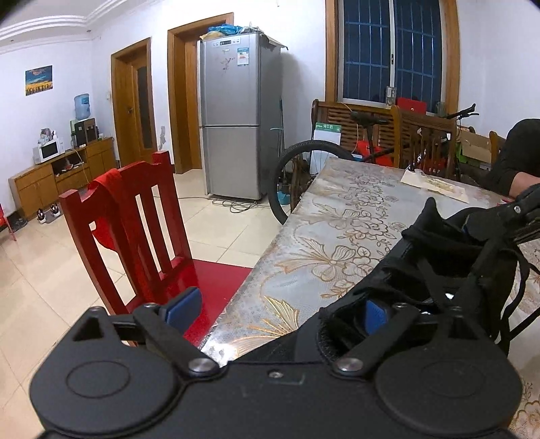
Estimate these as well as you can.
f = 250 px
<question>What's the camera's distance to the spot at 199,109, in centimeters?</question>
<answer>Approximately 184 cm.</answer>
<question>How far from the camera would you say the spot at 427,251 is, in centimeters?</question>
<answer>Approximately 13 cm.</answer>
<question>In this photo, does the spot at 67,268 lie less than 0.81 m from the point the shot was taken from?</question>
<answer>No.</answer>
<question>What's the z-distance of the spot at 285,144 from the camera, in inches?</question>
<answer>Approximately 91 in.</answer>
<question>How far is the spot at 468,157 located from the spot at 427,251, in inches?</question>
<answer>Approximately 74 in.</answer>
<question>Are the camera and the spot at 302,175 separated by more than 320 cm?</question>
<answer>No.</answer>
